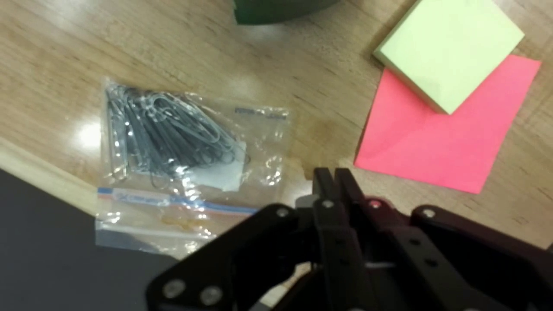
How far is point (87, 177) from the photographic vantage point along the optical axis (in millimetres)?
193

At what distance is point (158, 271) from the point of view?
213 mm

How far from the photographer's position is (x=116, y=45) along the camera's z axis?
0.168 m

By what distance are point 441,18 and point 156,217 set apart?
192mm

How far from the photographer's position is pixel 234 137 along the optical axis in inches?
7.13

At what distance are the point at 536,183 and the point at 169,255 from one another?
0.229 metres

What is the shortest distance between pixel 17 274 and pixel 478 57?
31.6 centimetres

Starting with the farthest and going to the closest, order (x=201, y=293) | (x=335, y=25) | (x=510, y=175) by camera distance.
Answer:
(x=510, y=175) → (x=335, y=25) → (x=201, y=293)

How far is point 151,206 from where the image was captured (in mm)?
196

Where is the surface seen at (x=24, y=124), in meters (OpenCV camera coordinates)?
(-0.146, -0.018, 0.183)

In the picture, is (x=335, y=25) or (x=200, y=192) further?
(x=200, y=192)

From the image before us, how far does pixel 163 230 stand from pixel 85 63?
107mm

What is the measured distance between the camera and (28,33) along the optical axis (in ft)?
0.550

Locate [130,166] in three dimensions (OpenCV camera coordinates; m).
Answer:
(-0.087, 0.006, 0.189)

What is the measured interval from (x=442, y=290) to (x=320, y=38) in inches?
5.15

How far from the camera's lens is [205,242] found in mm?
203

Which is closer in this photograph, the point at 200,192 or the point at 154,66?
the point at 154,66

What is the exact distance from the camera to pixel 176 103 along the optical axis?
17.4 centimetres

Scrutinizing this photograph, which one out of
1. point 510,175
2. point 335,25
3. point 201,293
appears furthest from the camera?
point 510,175

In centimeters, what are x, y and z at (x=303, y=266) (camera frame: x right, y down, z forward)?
(1.7, 7.1, 20.3)

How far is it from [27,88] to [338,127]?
0.175m

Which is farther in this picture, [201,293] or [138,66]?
[138,66]

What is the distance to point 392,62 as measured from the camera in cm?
15.8
